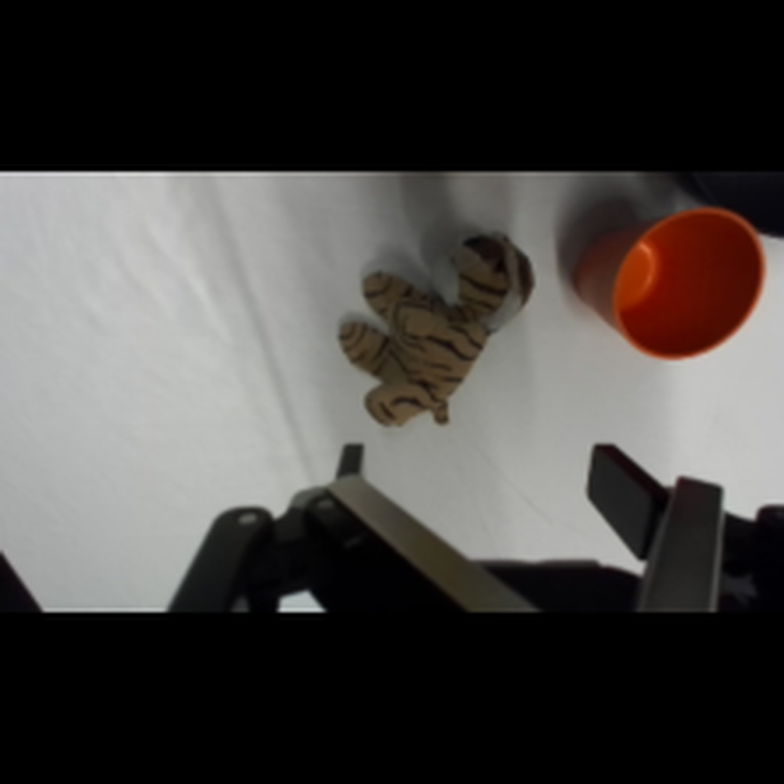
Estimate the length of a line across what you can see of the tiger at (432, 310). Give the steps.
True size ≈ 12.5 cm
Endpoints: (368, 406), (484, 235)
Size in pixels = √((484 - 368)² + (406 - 235)²) = 207 px
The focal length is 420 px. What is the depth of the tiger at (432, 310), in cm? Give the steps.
Distance = focal length · true size / size in pixels = 420 · 12.5 / 207 = 25.4 cm
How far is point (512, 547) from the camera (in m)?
0.386
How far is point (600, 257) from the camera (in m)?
0.261
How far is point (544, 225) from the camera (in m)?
0.291
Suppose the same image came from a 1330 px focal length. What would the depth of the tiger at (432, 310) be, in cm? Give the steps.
Distance = focal length · true size / size in pixels = 1330 · 12.5 / 207 = 80.3 cm
